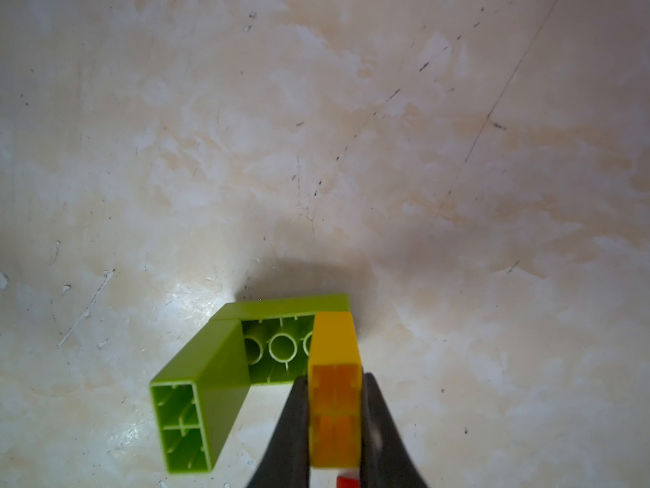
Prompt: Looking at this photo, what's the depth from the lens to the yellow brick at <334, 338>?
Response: 3.7 inches

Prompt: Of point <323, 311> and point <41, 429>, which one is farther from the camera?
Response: point <41, 429>

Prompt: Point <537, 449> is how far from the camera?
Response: 5.9 inches

